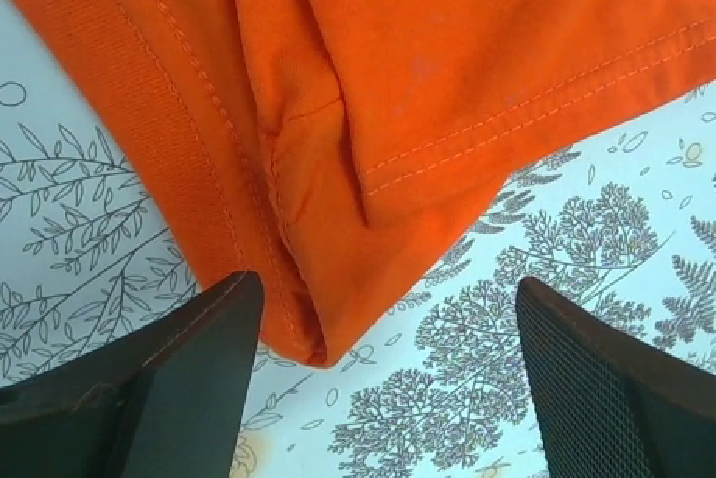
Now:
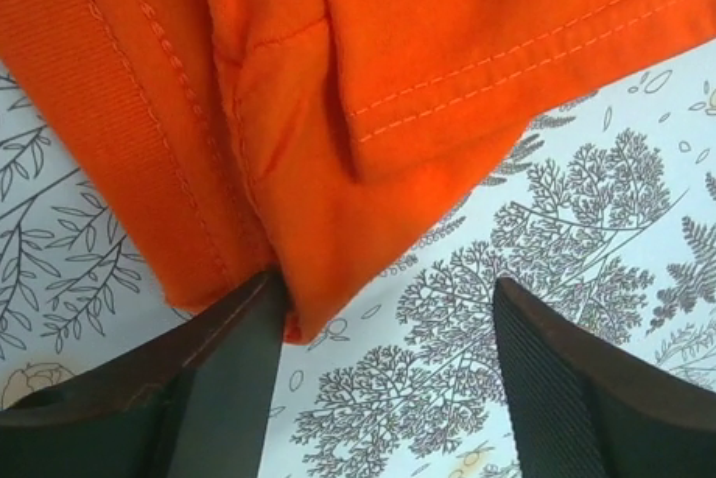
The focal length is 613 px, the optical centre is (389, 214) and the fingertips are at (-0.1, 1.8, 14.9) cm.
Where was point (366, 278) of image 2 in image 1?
[383, 307]
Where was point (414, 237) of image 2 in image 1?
[423, 277]
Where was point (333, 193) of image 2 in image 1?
[350, 236]
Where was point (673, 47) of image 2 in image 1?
[624, 114]
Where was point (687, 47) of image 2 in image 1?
[636, 114]
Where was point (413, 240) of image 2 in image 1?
[422, 280]
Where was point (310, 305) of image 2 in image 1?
[335, 330]
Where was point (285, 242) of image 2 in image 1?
[312, 275]
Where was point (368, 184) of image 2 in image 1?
[377, 229]
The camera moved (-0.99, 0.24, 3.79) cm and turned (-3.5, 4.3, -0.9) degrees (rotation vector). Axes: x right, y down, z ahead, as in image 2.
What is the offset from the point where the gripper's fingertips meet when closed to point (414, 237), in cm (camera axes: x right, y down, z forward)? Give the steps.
Same point in image 1: (423, 277)
Lens distortion: small
With the camera's turn undone = (423, 277) rotated by (3.5, -4.3, 0.9) degrees = (376, 239)
Parallax in x = 376 - 414 = -38 px
Pixels from centre = 376 - 389 = -13 px
Depth = (focal length * move right - pixels from centre * move ahead) / parallax = (613 * (-0.99) - (-13) * 3.79) / (-38) = (-606.87 - (-49.27)) / (-38) = -557.6 / (-38) = 14.7 cm
Right of the camera = (x - centre x) * depth / focal length = (414 - 389) * 14.7 / 613 = 0.6 cm
Down from the camera = (y - centre y) * depth / focal length = (237 - 214) * 14.7 / 613 = 0.6 cm
Offset = (right, down, depth) - fingertips = (0.6, 0.6, 14.7) - (-0.1, 1.8, 14.9) = (0.7, -1.2, -0.2) cm
Would closing now pinch that exact spot? maybe
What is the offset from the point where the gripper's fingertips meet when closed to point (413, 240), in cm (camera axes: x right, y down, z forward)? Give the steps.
Same point in image 1: (422, 280)
Lens distortion: small
With the camera's turn undone = (422, 280) rotated by (3.5, -4.3, 0.9) degrees = (375, 242)
Parallax in x = 375 - 413 = -38 px
Pixels from centre = 375 - 389 = -14 px
Depth = (focal length * move right - pixels from centre * move ahead) / parallax = (613 * (-0.99) - (-14) * 3.79) / (-38) = (-606.87 - (-53.06)) / (-38) = -553.81 / (-38) = 14.6 cm
Right of the camera = (x - centre x) * depth / focal length = (413 - 389) * 14.6 / 613 = 0.6 cm
Down from the camera = (y - centre y) * depth / focal length = (240 - 214) * 14.6 / 613 = 0.6 cm
Offset = (right, down, depth) - fingertips = (0.6, 0.6, 14.6) - (-0.1, 1.8, 14.9) = (0.7, -1.2, -0.3) cm
Would closing now pinch that exact spot? maybe
